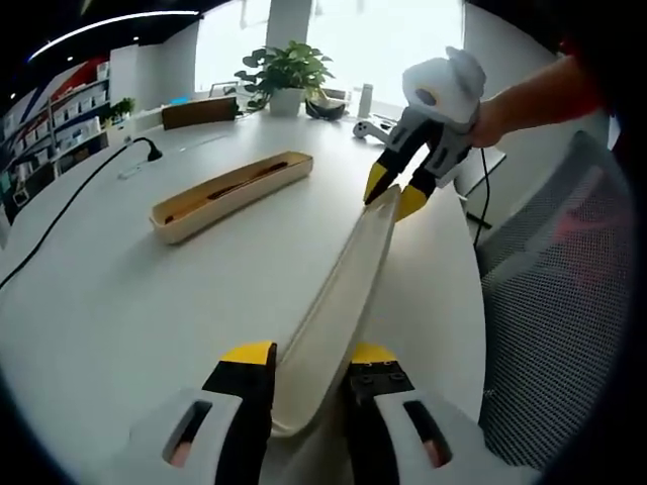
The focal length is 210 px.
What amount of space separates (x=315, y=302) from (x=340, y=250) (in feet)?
0.206

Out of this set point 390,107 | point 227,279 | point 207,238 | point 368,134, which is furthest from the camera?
point 390,107

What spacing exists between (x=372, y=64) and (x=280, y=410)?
105.42 inches

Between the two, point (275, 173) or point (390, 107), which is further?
point (390, 107)

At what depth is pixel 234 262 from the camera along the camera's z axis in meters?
0.169

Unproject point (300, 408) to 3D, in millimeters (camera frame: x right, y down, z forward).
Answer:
(-6, 68, 69)

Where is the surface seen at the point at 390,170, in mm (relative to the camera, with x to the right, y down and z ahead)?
(81, -81, 214)

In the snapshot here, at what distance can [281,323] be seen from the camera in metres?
0.135

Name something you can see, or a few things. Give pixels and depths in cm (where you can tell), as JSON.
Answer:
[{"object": "white table", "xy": [121, 302]}, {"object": "black cable", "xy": [71, 197]}, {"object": "plant", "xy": [286, 71], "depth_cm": 65.4}, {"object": "case", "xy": [230, 193], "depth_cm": 20.5}]

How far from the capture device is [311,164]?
0.303m

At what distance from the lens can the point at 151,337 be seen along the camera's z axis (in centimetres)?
10.5

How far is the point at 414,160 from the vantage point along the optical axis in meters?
0.506

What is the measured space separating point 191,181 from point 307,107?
703 mm

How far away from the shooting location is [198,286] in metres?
0.146

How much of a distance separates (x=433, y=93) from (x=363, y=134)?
0.487 m

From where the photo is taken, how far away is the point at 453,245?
0.230 metres

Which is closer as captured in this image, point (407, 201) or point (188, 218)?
point (188, 218)

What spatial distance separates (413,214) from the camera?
0.268 meters
